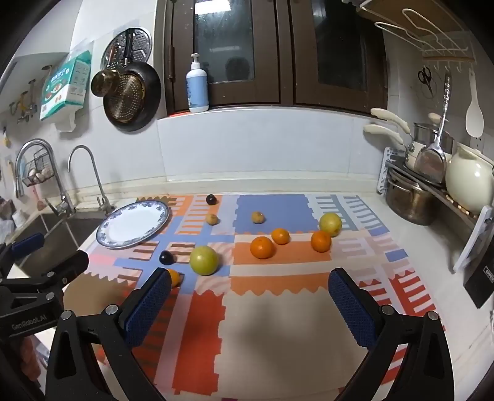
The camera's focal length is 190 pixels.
What's the distance to the green fruit at pixel 204,259 from the camera position?
1. 16.6 inches
2. 11.2 inches
2.
Give an estimate of the distance between the yellow-green fruit at pixel 330,223 and the soap bottle at pixel 196,77.
1. 19.6 inches
2. 53.0 inches
3. 32.2 inches
4. 11.9 inches
1.
How wide do my fingers need to spread to hold the green fruit at pixel 204,259?
1. 3.9 inches
2. 1.8 inches
2.
Distance of the green fruit at pixel 204,259 relative to the blue-patterned white plate at pixel 131,224?
1. 11.2 inches
2. 6.6 inches
1.
Distance from camera: which is greater, the soap bottle at pixel 196,77 or the yellow-green fruit at pixel 330,223?
1. the yellow-green fruit
2. the soap bottle
2.
How far is the blue-patterned white plate at pixel 131,224 from me, looking through this camera?
1. 66.9 inches
2. 8.5 inches
3. 16.9 inches
4. 33.6 inches
3.
